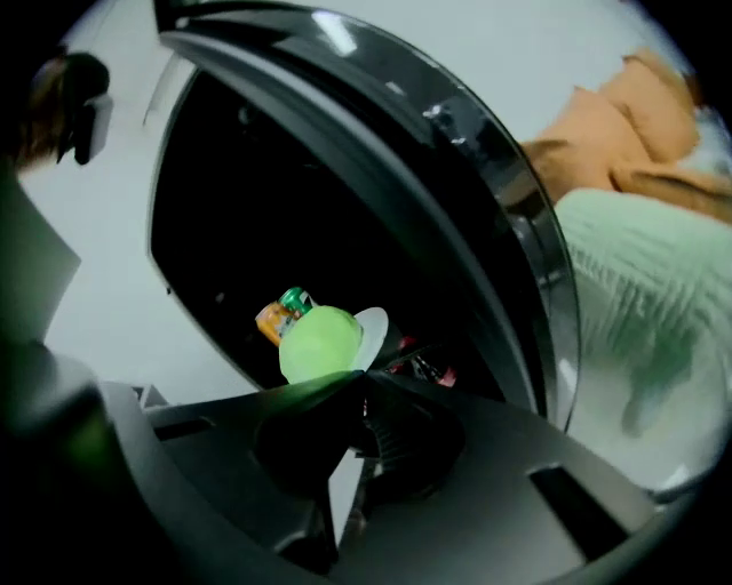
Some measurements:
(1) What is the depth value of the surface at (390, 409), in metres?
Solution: ~0.081 m
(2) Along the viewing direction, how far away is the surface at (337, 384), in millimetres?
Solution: ~82 mm
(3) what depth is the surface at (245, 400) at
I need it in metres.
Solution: ~0.050 m
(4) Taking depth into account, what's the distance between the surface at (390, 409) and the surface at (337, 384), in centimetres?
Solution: ~3.2 cm
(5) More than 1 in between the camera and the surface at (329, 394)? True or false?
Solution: true
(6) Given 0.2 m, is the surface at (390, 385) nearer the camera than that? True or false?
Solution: true
